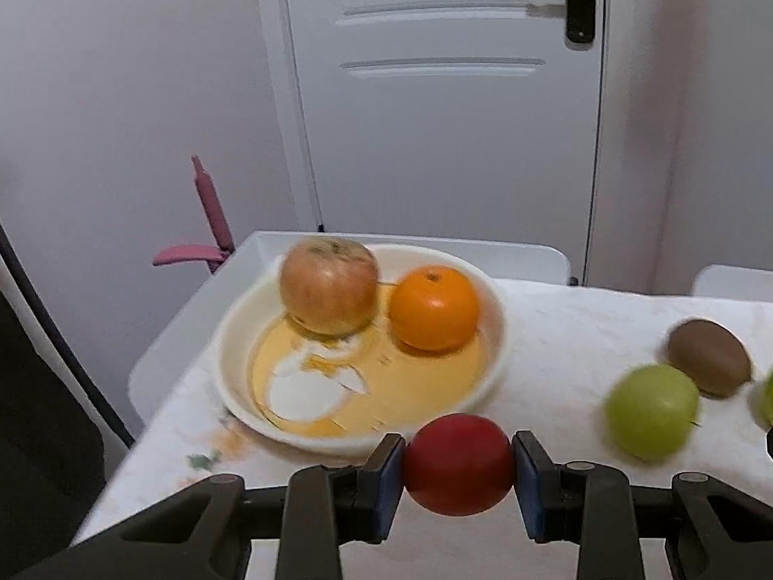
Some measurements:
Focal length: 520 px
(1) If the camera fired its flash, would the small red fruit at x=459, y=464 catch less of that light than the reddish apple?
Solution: no
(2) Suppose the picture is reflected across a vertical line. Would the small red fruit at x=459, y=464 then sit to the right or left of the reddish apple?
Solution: left
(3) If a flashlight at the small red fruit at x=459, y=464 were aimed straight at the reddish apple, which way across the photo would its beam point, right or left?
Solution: left
